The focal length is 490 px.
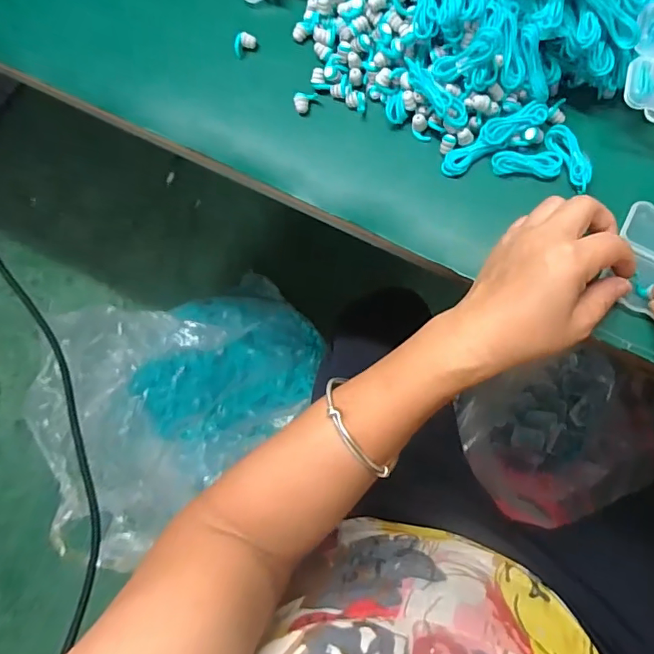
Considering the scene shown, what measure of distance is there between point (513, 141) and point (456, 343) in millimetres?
165

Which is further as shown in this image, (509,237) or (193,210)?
(193,210)

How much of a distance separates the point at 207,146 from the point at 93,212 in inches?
38.82

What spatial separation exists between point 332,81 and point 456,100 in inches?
3.91

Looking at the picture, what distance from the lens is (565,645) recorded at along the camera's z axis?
1.114 ft

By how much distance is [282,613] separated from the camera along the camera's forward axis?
0.380 metres

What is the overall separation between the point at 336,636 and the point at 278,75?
386 millimetres

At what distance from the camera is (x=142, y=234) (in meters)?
1.216

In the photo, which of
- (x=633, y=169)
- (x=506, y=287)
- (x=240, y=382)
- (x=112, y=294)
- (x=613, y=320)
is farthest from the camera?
(x=112, y=294)

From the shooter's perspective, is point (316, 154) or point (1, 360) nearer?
point (316, 154)

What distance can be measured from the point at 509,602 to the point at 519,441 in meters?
0.522

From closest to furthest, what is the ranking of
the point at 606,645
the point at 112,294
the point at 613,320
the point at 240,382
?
1. the point at 613,320
2. the point at 606,645
3. the point at 240,382
4. the point at 112,294

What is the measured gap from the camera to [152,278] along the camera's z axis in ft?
3.876

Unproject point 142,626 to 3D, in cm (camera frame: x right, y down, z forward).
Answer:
(-7.9, 13.4, 25.6)

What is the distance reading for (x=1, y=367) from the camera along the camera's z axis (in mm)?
1244

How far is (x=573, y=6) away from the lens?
28.6cm

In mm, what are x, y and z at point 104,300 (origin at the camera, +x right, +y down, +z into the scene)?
(-459, -69, 1167)

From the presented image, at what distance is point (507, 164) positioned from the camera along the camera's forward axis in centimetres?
32.8

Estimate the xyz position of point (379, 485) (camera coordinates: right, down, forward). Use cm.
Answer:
(5.6, 14.4, 46.8)

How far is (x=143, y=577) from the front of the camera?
28.7cm

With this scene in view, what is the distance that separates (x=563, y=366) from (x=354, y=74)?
70.1 centimetres

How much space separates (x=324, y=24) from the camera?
14.43 inches

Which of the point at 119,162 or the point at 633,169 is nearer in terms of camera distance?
the point at 633,169
